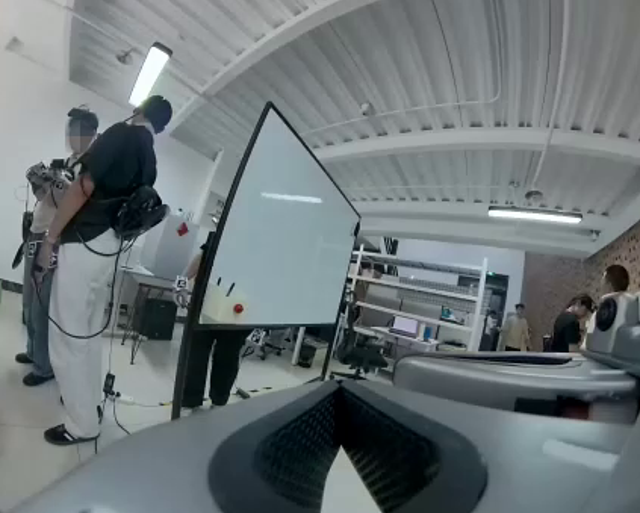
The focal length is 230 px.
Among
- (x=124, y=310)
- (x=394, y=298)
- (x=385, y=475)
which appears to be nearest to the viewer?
(x=385, y=475)

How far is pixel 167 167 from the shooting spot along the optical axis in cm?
303.4

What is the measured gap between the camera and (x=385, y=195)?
152.51 inches

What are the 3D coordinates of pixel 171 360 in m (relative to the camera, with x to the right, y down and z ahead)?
(-1.471, 0.994, 1.901)

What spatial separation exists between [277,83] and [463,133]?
6.251ft

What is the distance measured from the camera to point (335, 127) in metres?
2.542

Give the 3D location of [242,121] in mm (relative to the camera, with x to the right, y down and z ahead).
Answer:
(-1033, -1799, 2780)

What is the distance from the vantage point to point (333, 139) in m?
2.785

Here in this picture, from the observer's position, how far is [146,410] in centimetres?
108.2

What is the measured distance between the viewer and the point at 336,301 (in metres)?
1.659

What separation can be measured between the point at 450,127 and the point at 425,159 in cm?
63.6

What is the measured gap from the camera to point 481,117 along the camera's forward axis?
1.675 m

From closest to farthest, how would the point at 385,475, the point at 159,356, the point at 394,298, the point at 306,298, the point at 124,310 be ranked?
the point at 385,475 → the point at 306,298 → the point at 159,356 → the point at 124,310 → the point at 394,298

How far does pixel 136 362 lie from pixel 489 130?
3852 millimetres

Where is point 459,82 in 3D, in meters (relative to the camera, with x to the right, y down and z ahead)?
(1.101, -1.454, 1.446)

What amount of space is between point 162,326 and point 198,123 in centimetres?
280.0

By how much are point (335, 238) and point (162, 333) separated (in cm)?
232.0

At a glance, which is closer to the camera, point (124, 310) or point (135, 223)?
point (135, 223)

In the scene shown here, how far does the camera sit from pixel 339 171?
3518 millimetres

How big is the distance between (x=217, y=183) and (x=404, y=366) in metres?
4.168

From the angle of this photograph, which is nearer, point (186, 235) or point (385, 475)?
point (385, 475)

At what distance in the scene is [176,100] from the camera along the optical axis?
245.4 cm

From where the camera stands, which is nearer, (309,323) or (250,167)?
(250,167)
